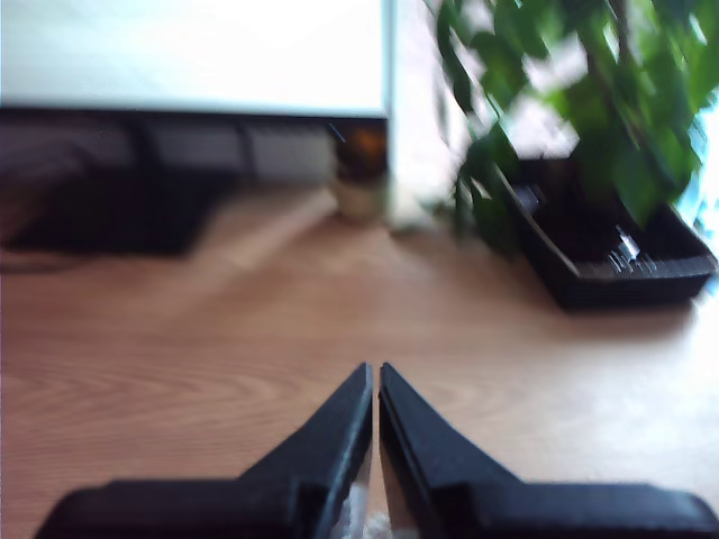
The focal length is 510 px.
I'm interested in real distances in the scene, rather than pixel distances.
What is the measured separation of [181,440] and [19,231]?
322mm

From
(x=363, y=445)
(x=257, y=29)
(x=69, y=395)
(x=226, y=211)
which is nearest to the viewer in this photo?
(x=363, y=445)

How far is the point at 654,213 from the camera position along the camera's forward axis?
43.5cm

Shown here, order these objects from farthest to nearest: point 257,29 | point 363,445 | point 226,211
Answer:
point 226,211, point 257,29, point 363,445

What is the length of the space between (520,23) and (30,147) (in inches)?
21.56

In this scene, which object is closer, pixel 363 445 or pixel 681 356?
pixel 363 445

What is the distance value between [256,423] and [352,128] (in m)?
0.245

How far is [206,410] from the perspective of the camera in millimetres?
321

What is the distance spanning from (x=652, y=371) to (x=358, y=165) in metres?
0.292

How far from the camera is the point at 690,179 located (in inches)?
16.36

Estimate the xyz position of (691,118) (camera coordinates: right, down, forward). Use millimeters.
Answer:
(231, -110, 364)

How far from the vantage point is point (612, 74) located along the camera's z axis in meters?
0.354

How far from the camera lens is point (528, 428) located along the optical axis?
30.5cm

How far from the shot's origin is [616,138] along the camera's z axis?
36.9cm

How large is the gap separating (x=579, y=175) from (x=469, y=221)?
0.112 metres

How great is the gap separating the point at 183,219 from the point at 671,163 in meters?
0.424

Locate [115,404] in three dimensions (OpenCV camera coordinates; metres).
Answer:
(-0.160, 0.084, 0.325)

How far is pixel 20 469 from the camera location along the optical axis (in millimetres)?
288

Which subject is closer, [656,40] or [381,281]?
[656,40]

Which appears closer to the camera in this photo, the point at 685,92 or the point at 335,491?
the point at 335,491

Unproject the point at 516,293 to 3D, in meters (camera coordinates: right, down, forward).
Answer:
(0.120, 0.017, 0.410)

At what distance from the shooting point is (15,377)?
345mm

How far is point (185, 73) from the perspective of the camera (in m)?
0.409
